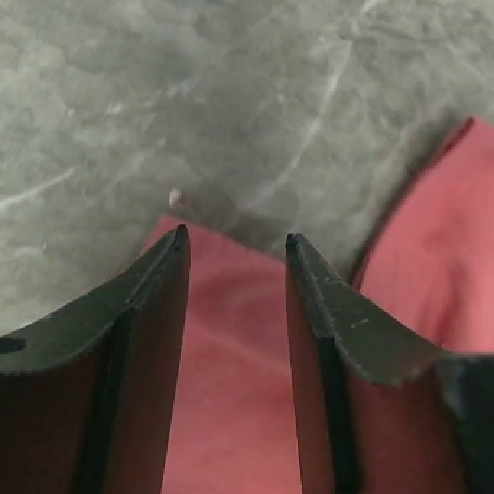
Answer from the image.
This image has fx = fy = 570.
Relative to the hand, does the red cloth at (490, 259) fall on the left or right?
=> Right, no doubt.
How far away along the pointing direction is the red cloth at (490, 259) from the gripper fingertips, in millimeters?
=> Looks like 40 millimeters.
